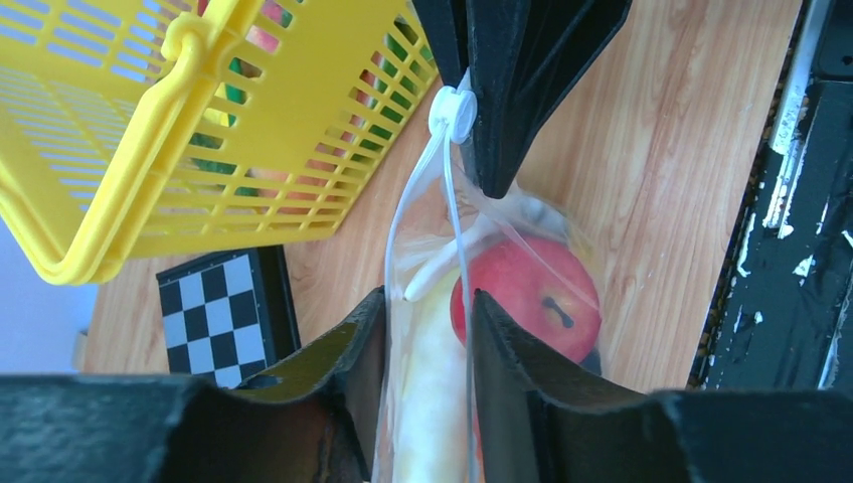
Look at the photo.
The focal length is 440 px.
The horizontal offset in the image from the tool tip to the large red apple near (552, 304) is 0.054 m to the right.
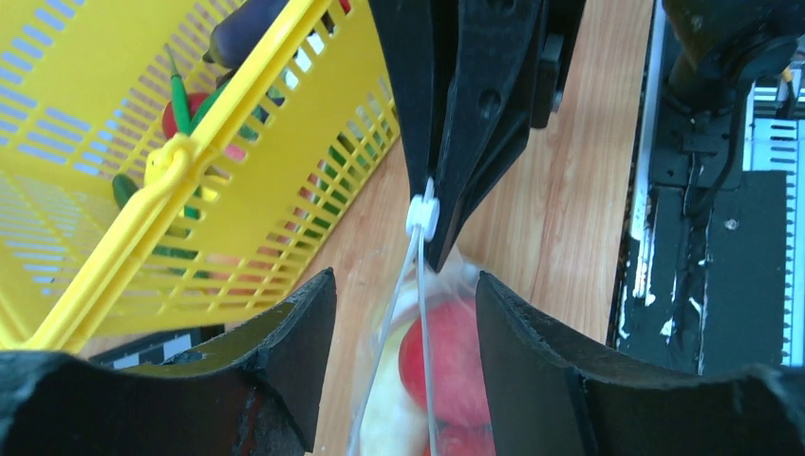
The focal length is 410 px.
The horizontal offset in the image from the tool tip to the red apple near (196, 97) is 0.251 m to the left.
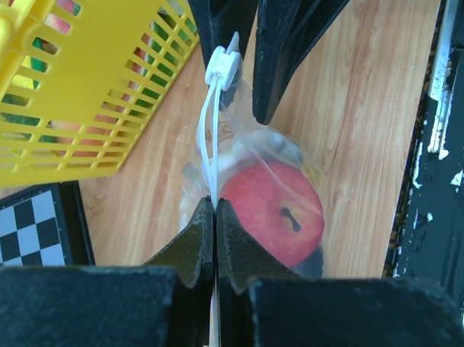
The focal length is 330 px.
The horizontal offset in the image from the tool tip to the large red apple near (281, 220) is 0.040 m to the right.
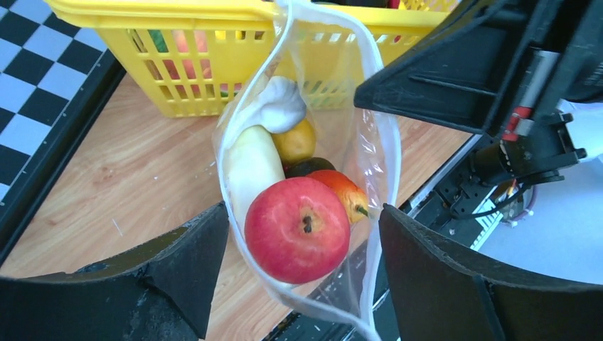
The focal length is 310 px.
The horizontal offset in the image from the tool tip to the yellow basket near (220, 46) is 0.068 m to the left.
